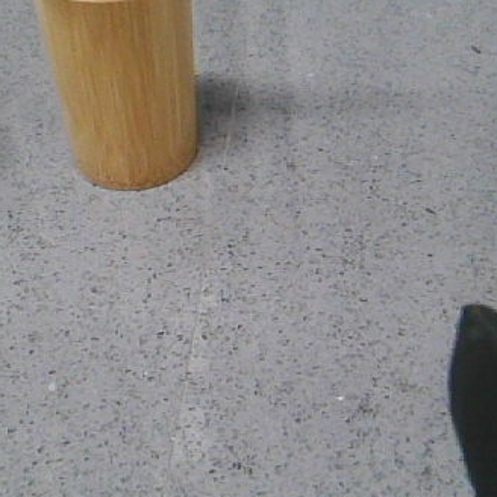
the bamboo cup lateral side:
left
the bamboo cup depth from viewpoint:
0.363 meters
